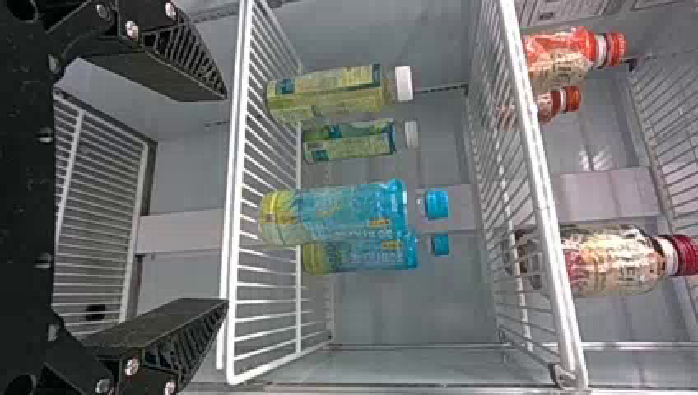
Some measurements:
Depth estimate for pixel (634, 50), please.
Roughly 595 millimeters.
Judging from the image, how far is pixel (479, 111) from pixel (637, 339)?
Roughly 431 millimeters.
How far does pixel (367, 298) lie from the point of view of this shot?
Roughly 640 millimeters.
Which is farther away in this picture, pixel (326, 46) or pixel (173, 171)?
Pixel (173, 171).
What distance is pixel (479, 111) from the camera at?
Roughly 564 millimeters.
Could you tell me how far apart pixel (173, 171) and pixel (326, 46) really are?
Roughly 493 millimeters.
